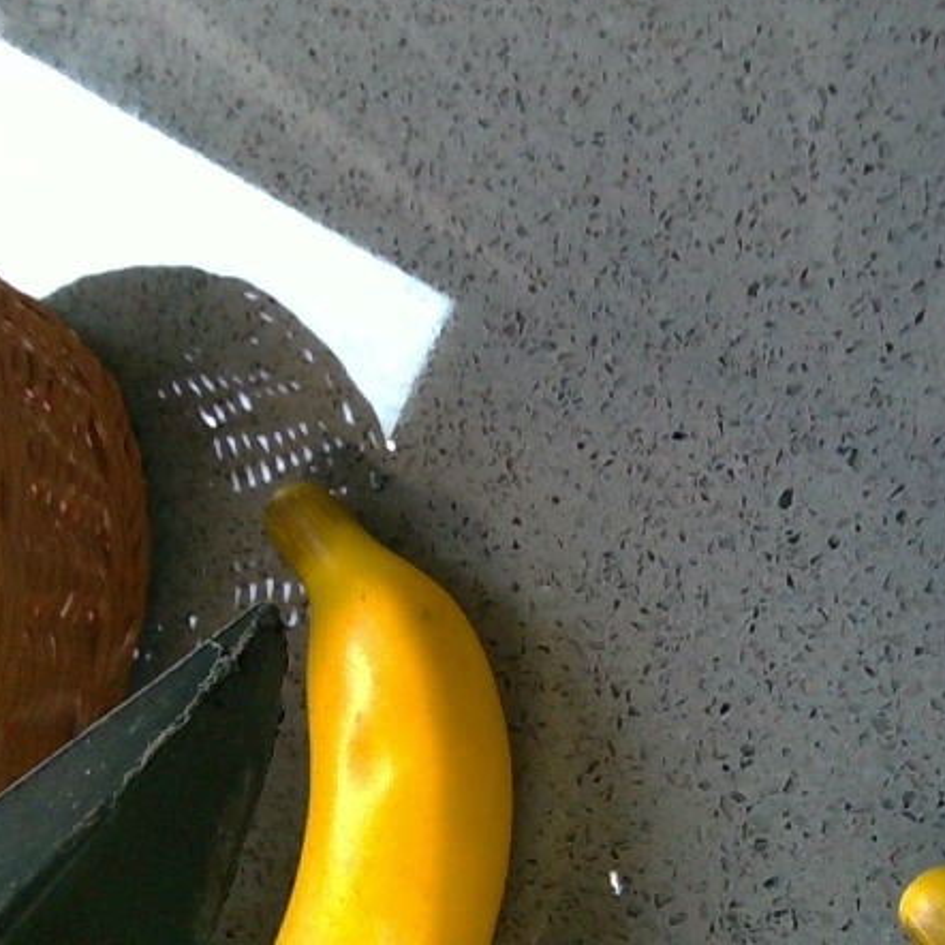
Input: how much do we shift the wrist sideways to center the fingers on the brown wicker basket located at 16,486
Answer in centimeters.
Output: left by 11.5 cm
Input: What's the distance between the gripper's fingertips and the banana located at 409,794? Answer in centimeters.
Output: 7.6 cm
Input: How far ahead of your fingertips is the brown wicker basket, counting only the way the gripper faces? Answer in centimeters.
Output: 6.1 cm
